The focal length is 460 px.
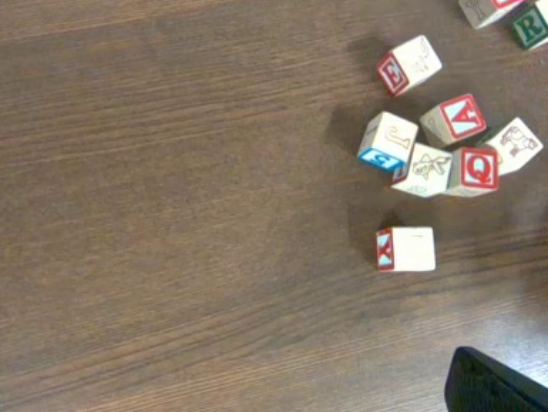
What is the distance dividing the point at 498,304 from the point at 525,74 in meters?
0.197

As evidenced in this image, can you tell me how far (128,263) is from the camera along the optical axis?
33.0 centimetres

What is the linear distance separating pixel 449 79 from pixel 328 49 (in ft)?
0.347

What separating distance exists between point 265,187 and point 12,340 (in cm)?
21.5

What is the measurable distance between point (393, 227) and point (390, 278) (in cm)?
4.0

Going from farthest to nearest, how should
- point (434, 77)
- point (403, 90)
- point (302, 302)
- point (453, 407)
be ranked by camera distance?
point (434, 77) → point (403, 90) → point (302, 302) → point (453, 407)

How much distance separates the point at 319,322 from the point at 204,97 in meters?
0.194

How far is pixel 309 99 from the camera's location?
0.378 m

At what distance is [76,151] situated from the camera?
33.6 cm

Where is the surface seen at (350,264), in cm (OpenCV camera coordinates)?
(5.8, 4.5, 36.2)

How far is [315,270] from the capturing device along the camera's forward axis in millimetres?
356

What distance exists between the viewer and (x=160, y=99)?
0.355 metres

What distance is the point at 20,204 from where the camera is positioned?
1.057ft

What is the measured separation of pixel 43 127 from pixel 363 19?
0.275 meters

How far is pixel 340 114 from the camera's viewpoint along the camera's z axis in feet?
1.251

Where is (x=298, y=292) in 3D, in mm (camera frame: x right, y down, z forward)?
(17, 65, 351)

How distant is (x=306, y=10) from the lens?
39.1 cm

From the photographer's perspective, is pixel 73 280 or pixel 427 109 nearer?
pixel 73 280

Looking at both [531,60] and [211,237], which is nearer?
[211,237]

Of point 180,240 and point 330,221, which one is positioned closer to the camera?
point 180,240

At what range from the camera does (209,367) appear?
0.329 m

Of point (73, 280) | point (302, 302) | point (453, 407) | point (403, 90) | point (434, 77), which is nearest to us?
point (453, 407)

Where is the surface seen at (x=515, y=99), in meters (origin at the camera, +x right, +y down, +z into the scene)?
(0.203, -0.090, 0.414)
